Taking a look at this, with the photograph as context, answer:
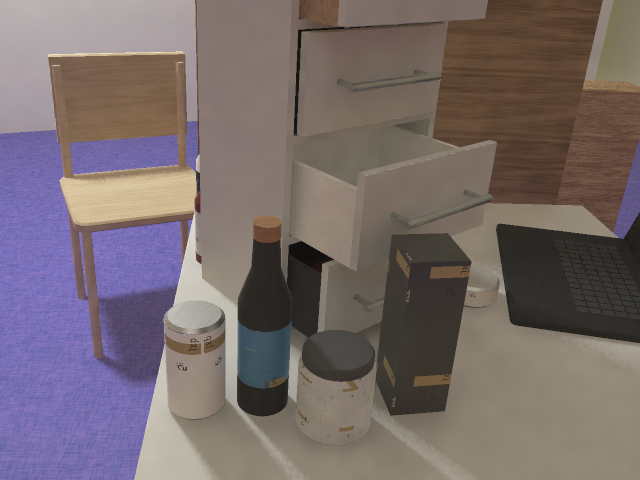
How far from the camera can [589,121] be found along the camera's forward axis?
2.44m

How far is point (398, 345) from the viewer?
2.415 feet

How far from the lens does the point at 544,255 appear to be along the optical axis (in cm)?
116.4

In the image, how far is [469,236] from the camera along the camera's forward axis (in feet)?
4.09

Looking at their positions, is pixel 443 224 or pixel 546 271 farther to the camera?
pixel 546 271

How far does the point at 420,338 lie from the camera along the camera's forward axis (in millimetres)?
733

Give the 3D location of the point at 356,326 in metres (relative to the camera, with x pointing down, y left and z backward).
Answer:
(0.117, -0.050, -0.900)

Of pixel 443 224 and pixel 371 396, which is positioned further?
pixel 443 224

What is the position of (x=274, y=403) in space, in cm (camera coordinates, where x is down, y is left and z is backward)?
(18.7, 5.2, -75.8)

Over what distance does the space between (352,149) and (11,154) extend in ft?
10.62

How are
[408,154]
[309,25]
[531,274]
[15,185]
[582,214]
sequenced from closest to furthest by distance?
1. [309,25]
2. [408,154]
3. [531,274]
4. [582,214]
5. [15,185]

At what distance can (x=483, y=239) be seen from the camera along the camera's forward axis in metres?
1.24

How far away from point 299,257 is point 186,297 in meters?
0.19

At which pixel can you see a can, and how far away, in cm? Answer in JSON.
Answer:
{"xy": [195, 359], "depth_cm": 70.9}

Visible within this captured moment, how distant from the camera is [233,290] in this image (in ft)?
3.20

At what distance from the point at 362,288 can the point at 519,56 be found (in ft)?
2.62

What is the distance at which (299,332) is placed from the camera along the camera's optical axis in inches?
36.26

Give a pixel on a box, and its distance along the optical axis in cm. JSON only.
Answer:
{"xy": [421, 321], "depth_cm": 72.3}

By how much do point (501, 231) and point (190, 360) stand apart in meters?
0.74
